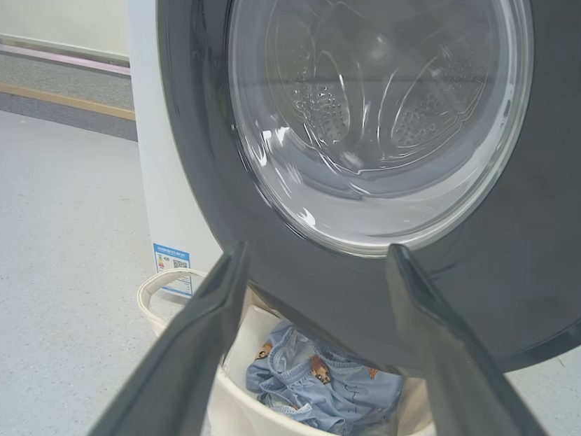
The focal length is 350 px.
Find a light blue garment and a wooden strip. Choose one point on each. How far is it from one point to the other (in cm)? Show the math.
Light blue garment: at (348, 406), depth ≈ 39.7 cm
Wooden strip: at (87, 106), depth ≈ 125.3 cm
Gap across the image ≈ 113.4 cm
Depth gap = 125.3 − 39.7 = 85.6 cm
Straight-line distance = √(gap across the image² + depth gap²) = √(113.4² + 85.6²) = 142.1 cm
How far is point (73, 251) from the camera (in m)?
0.76
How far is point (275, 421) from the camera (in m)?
0.32
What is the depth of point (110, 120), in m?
1.27
